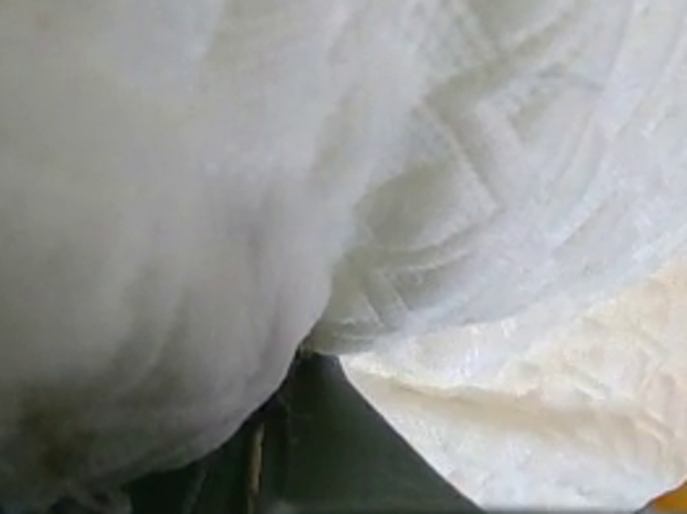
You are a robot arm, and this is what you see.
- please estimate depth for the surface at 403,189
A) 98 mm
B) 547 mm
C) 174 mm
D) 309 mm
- A)
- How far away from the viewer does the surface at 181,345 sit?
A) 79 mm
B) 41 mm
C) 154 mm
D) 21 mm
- A)
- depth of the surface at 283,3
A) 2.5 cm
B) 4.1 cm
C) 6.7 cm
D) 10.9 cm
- C)
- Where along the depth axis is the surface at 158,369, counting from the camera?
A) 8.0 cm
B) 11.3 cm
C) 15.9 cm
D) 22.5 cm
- A)
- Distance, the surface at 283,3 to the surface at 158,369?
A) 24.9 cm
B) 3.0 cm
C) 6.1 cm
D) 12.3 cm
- B)
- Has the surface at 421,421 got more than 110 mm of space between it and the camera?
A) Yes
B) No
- A)
